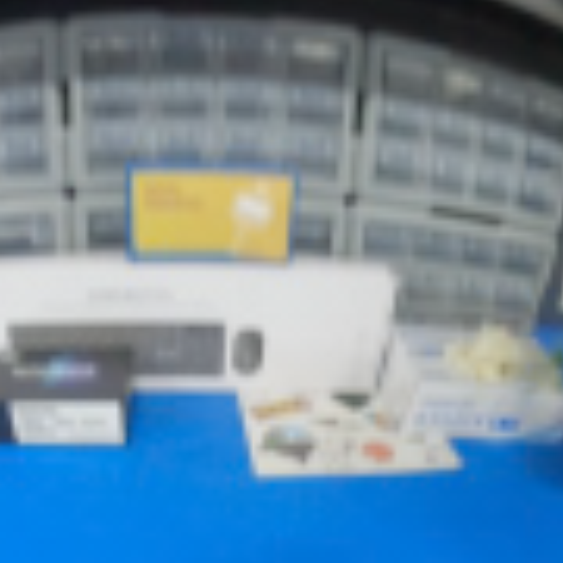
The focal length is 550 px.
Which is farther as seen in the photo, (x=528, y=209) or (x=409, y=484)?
(x=528, y=209)

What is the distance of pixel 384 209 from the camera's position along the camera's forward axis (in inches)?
23.77

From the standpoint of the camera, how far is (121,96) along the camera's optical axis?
1.686ft

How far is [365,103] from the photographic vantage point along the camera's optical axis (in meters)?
0.56

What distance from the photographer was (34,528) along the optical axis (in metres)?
0.37

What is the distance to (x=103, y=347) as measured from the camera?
1.747ft

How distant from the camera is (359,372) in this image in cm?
60.1

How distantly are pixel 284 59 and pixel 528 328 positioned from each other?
0.46 meters

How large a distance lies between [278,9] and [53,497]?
60.5 cm

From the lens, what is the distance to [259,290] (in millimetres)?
545

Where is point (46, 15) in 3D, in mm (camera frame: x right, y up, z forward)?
(-261, 356, 583)

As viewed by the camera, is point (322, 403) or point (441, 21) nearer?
point (322, 403)

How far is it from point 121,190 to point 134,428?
244mm

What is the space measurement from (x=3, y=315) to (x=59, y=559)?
10.52 inches

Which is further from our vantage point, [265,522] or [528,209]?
[528,209]

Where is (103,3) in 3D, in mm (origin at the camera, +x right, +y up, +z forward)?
(-192, 362, 591)

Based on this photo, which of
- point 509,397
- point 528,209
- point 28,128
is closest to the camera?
point 28,128

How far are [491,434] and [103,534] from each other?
16.45 inches

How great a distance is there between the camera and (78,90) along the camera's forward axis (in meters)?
0.50

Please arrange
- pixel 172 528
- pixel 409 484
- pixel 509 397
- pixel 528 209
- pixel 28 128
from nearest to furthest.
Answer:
pixel 172 528, pixel 409 484, pixel 28 128, pixel 509 397, pixel 528 209

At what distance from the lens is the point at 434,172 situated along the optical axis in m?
0.60

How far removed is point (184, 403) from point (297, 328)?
141 millimetres

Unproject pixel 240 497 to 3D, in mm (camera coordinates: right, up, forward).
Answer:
(-31, -179, 433)
